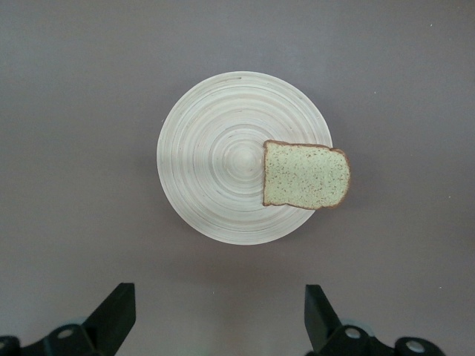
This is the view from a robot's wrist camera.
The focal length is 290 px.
Q: In which horizontal direction in the image should the gripper be moved to increase its clearance from the bread at x=306, y=176? Return JSON.
A: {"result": "left"}
Q: In the photo, does the plate at x=217, y=129 lie right or left of the bread at x=306, y=176? Return JSON.
A: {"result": "left"}
Q: Would a 50cm advance along the gripper axis leave the fingertips short of the level of the plate at x=217, y=129? Return JSON.
A: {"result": false}
